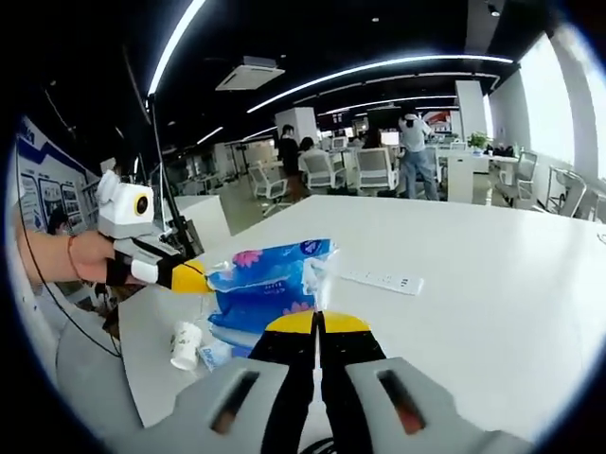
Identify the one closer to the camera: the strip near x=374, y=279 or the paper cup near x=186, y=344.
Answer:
paper cup
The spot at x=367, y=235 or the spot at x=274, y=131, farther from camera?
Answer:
spot at x=274, y=131
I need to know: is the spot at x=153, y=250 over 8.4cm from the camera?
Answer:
yes
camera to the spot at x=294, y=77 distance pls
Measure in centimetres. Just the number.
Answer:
359.1
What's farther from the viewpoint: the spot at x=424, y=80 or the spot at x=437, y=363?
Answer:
spot at x=424, y=80
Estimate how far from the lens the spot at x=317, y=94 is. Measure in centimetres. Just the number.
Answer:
510.6
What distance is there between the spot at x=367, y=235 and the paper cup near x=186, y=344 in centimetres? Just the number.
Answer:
58.9
